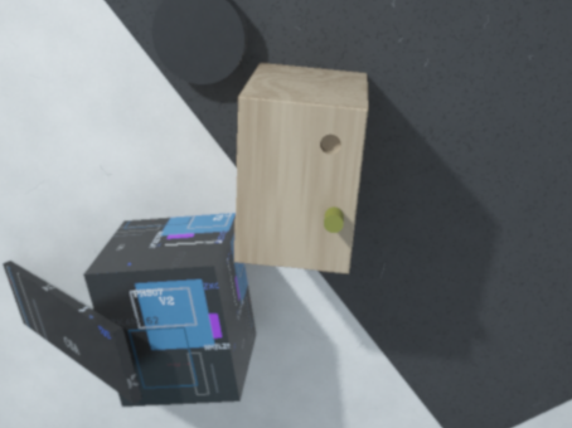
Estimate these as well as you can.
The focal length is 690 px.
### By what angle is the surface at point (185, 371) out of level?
~0°.

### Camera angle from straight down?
~24°.

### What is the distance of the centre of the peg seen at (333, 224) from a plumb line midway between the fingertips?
~0.04 m.

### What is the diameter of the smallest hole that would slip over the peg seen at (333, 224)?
~0.01 m.

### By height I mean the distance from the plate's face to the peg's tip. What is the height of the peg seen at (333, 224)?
~0.01 m.

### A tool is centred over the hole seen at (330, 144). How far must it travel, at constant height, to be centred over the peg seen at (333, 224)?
~0.03 m.

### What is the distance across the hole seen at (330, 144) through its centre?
~0.01 m.

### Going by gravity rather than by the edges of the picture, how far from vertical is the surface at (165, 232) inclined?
~0°.

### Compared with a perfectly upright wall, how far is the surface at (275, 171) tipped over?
~90°.

